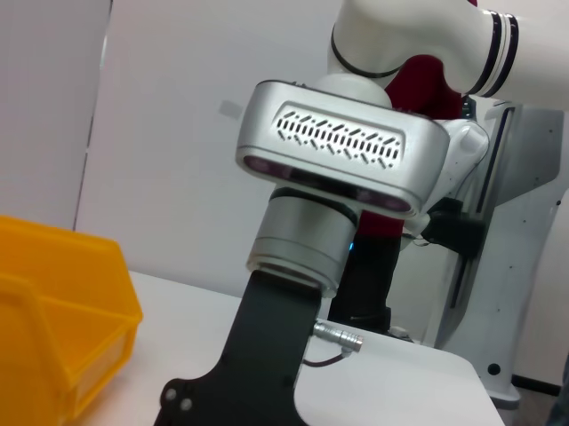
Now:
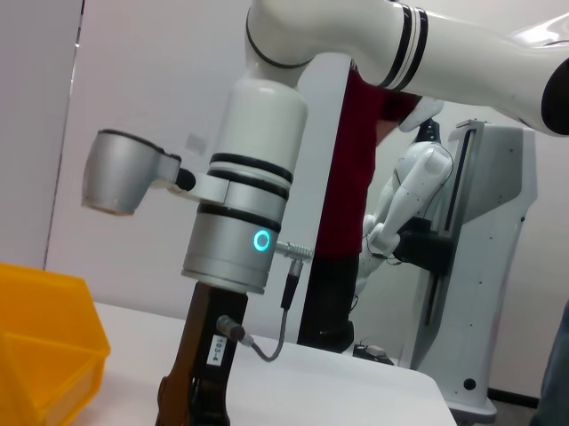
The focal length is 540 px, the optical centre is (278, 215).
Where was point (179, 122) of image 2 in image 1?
[213, 87]
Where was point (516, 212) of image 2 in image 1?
[552, 195]
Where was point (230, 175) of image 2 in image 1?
moved
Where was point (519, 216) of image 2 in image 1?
[555, 199]
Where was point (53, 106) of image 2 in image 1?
[86, 66]
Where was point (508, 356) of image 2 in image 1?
[532, 342]
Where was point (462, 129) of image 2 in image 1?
[500, 107]
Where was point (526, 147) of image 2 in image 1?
[565, 128]
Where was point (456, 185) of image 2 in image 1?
[491, 165]
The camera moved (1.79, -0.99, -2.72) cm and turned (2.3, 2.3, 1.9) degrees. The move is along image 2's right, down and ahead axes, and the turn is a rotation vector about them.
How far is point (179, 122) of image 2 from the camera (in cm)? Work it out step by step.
Match in image 1: (213, 87)
Lens distortion: small
Without the rotation = (213, 87) rotated by (-2.3, -2.3, -1.9) degrees = (188, 112)
Parallax in y = 112 - 122 = -10 px
Pixels from centre = 112 - 215 = -103 px
Depth = (focal length · move down - pixels from centre · move ahead) / parallax = (540 · (-0.99) - (-103) · (-2.72)) / (-10) = (-534.6 - 280.16) / (-10) = -814.76 / (-10) = 81.5 cm
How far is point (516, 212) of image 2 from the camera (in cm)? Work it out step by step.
Match in image 1: (552, 195)
Lens distortion: small
Without the rotation = (552, 195) rotated by (-2.3, -2.3, -1.9) degrees = (525, 208)
Parallax in x = 525 - 516 = 9 px, too small to triangulate
Depth ≈ 193.9 cm
